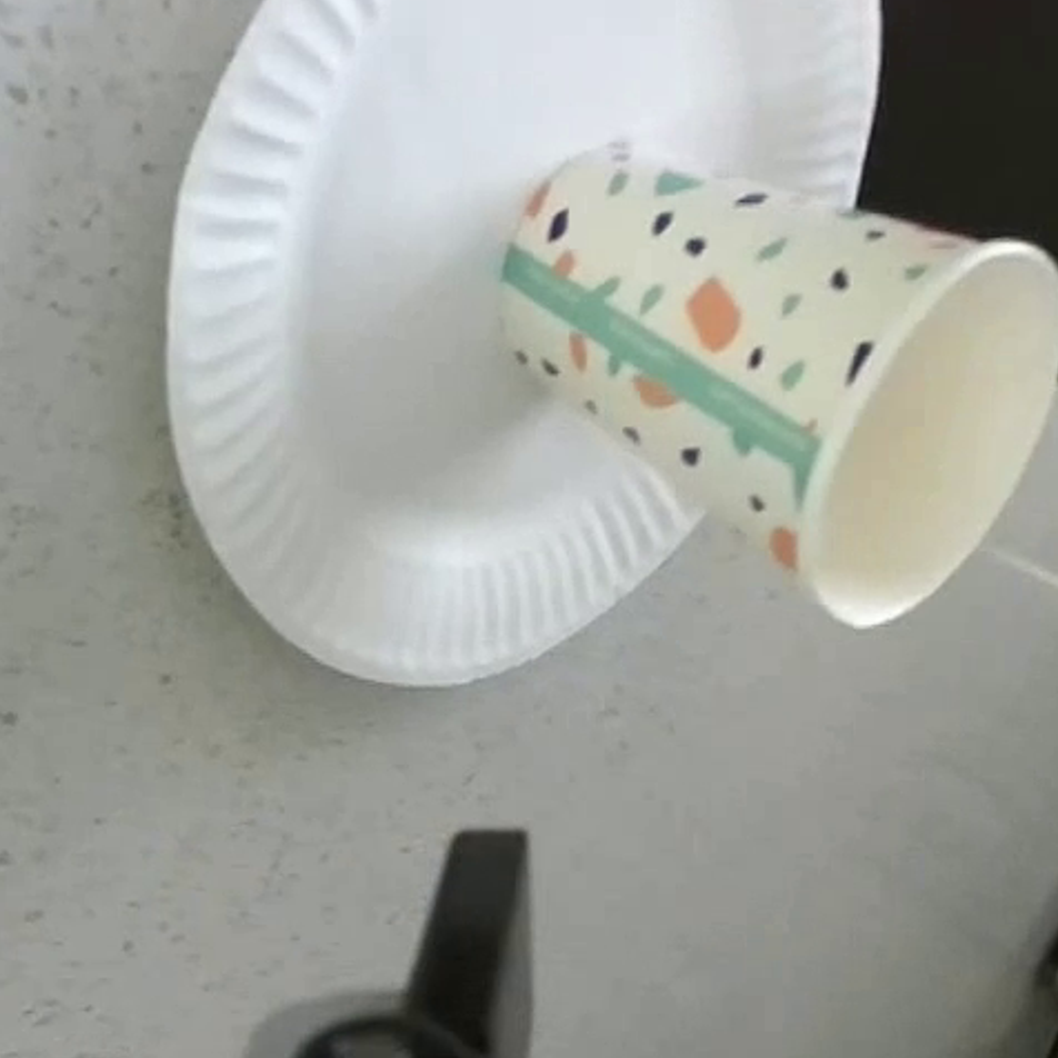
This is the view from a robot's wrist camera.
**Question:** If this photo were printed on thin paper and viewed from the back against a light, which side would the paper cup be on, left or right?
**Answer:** left

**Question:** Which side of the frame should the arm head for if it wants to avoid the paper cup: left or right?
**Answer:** left

